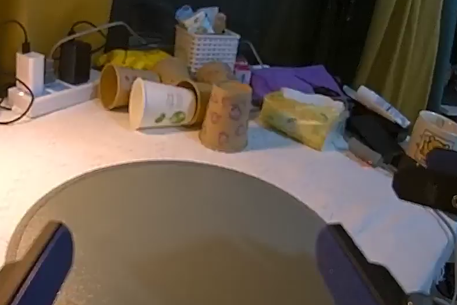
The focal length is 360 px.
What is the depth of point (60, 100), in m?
0.528
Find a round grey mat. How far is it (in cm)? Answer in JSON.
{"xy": [183, 283], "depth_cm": 26.9}
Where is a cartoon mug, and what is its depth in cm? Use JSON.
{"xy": [436, 137], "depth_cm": 48.1}
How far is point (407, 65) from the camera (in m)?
1.052
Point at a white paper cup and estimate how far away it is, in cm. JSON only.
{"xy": [162, 105], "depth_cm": 49.2}
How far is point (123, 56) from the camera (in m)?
0.613
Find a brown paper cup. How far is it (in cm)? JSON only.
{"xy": [225, 118], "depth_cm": 47.4}
